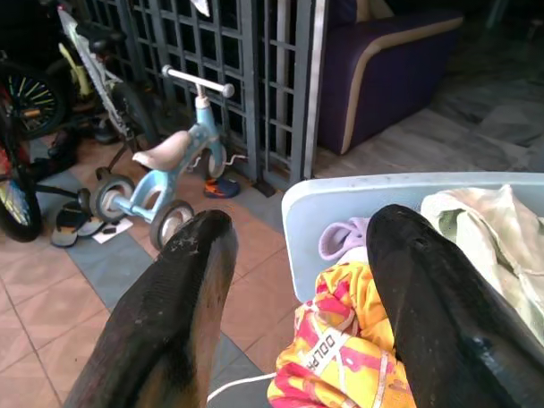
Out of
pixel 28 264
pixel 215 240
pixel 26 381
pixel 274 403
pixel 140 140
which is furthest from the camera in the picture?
pixel 140 140

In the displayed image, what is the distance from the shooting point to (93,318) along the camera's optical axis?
101.5 centimetres

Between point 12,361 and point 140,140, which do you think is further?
point 140,140

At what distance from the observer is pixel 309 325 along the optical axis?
0.278m

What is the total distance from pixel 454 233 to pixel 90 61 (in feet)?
4.739

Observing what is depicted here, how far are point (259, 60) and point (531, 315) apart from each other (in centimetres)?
109.0

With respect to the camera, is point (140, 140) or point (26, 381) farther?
point (140, 140)

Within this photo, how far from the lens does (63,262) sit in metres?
1.141

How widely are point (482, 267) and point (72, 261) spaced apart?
1183 mm

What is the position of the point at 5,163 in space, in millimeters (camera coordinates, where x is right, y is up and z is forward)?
(-820, 125, 1125)

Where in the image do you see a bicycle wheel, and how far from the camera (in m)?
[13, 185], 1.134 m

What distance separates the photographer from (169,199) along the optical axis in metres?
1.183

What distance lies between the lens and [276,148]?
4.372 feet

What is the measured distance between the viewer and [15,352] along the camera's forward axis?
3.108 ft

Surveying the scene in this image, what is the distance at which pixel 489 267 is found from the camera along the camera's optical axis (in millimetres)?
267

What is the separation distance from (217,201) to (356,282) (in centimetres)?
105.2

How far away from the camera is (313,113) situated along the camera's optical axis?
1.267m

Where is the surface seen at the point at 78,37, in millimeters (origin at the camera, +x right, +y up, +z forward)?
(-714, 615, 1345)
